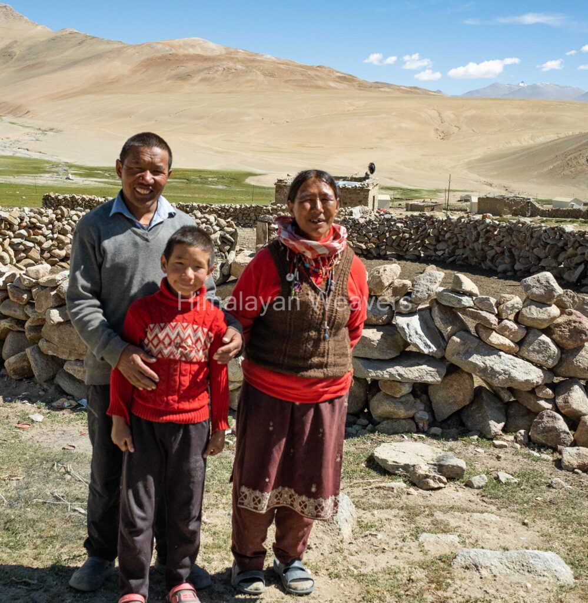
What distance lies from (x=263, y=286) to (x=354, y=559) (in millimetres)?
1559

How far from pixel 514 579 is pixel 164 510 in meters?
1.73

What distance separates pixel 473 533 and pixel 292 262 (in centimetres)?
194

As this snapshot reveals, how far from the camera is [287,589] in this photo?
3037 mm

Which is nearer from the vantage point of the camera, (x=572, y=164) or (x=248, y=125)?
(x=572, y=164)

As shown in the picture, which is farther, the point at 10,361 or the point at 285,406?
the point at 10,361

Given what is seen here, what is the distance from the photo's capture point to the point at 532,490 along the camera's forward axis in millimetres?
4129

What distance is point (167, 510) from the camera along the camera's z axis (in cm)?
281

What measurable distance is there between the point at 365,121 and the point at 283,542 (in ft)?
252

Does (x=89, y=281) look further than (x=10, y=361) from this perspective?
No

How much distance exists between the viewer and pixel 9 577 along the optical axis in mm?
3004

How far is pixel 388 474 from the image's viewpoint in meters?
4.31

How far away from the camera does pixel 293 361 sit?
2859 millimetres

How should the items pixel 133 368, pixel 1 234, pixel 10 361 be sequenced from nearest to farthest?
1. pixel 133 368
2. pixel 10 361
3. pixel 1 234

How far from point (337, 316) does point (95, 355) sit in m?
1.07

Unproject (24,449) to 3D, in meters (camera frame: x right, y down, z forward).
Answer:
(-1.84, 1.01, 4.39)

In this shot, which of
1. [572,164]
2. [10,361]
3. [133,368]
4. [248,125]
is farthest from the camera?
[248,125]

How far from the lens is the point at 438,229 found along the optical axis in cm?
1445

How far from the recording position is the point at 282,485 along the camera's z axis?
298 cm

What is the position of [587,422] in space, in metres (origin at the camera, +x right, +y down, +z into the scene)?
(2.12, 0.88, 4.66)

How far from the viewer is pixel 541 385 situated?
486 cm

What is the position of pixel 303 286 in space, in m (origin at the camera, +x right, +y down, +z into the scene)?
(0.04, -0.07, 2.85)

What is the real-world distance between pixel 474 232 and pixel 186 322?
12.2 meters
